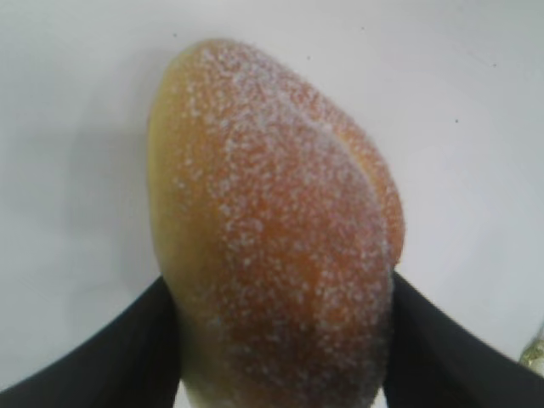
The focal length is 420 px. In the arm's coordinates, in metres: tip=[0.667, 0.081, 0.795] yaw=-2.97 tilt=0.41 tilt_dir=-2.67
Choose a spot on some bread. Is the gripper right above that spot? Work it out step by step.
Bread: at (278, 224)
Spot straight below the gripper: (280, 300)
Error right in the image ≈ -0.013 m
Error up in the image ≈ 0.034 m
Image right, in the arm's axes = (cos(yaw), sin(yaw)) = (cos(-2.97), sin(-2.97)) = (-0.985, -0.171)
Image up, in the arm's axes = (-sin(yaw), cos(yaw)) = (0.171, -0.985)
Move = error right × image right + error up × image up = -0.013 × (-0.985, -0.171) + 0.034 × (0.171, -0.985) = (0.019, -0.031) m
Target = tip + move = (0.667, 0.081) + (0.019, -0.031) = (0.686, 0.050) m
Distance to move = √(0.019² + (-0.031)²) = 0.036 m
Lined up (within 0.02 m)? 0.036 ≥ 0.02, so no
